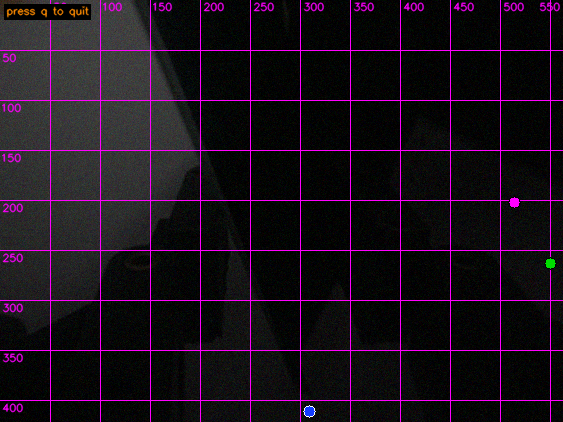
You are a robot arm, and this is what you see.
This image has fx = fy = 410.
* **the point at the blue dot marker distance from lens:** 0.13m
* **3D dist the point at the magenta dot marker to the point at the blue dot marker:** 0.13m
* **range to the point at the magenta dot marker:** 0.19m
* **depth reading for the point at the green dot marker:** 0.17m
